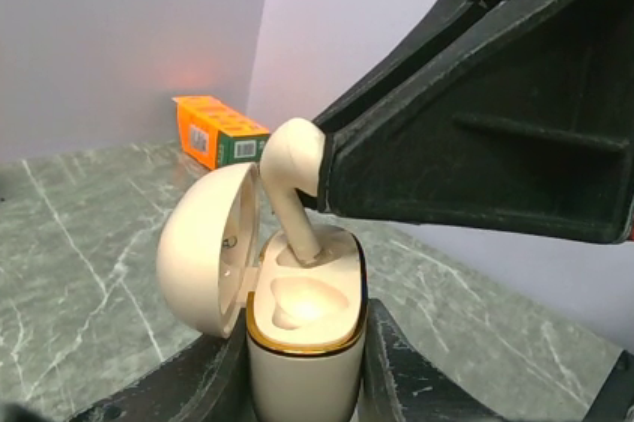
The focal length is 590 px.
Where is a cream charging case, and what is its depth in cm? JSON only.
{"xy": [305, 314], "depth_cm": 11.2}
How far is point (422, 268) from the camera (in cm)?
74.0
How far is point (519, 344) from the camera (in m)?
0.637
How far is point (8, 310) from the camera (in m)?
0.503
